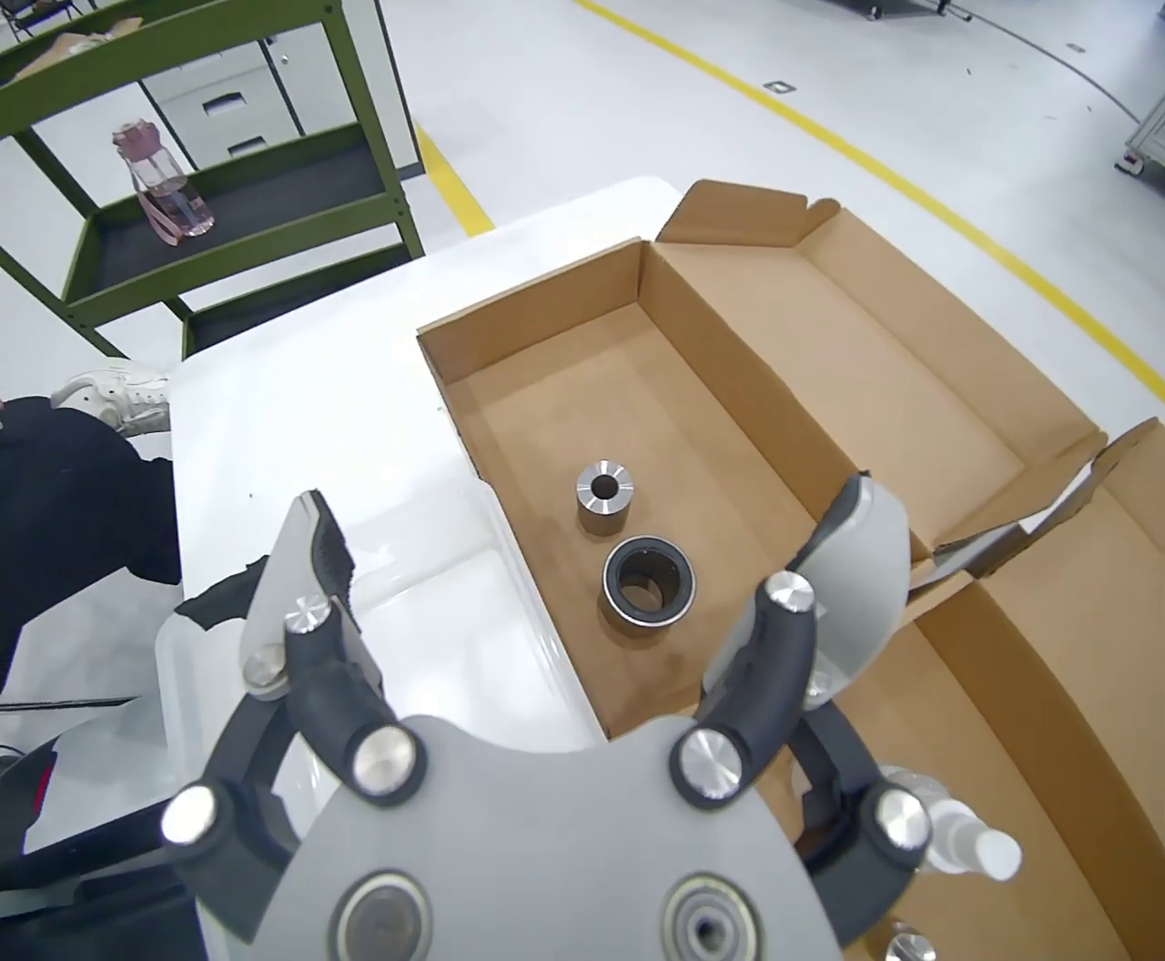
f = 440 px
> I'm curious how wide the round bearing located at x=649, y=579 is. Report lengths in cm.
5.2
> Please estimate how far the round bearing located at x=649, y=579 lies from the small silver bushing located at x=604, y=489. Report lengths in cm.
6.6
